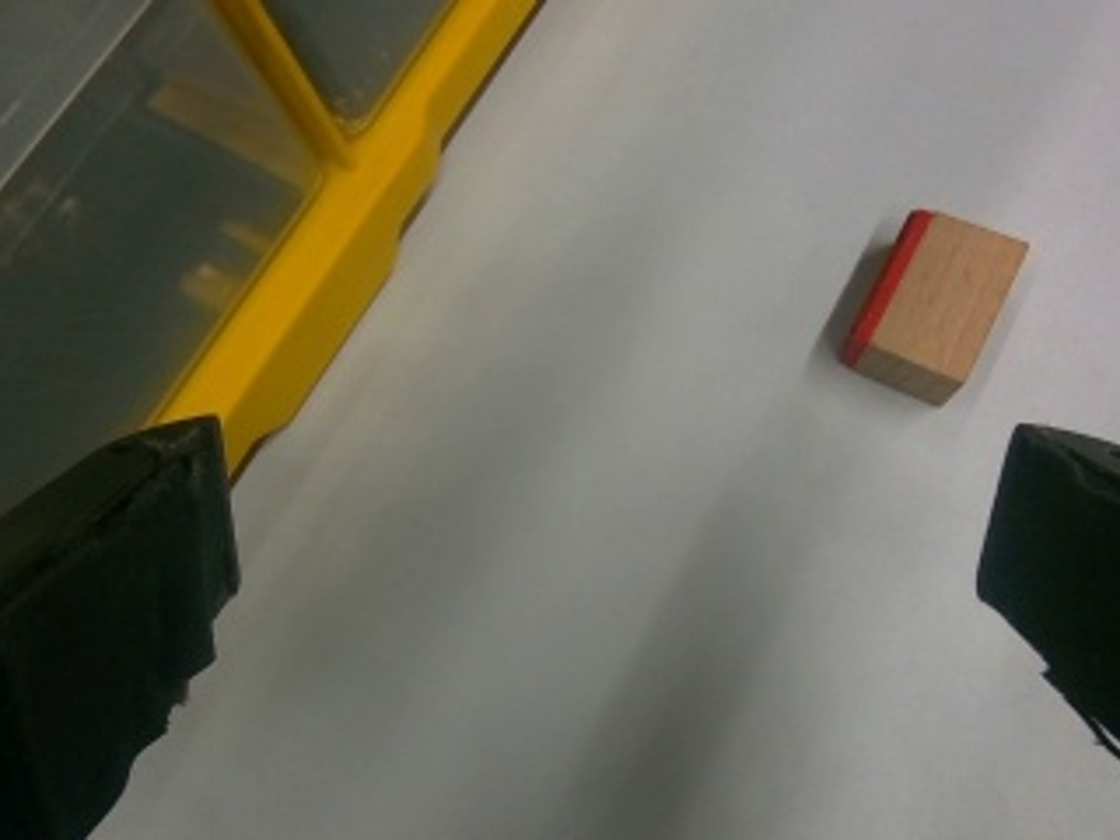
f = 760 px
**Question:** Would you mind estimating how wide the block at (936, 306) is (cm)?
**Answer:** 2.4

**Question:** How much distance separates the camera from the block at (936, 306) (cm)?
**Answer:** 15.7

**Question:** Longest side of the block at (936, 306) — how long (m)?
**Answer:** 0.038

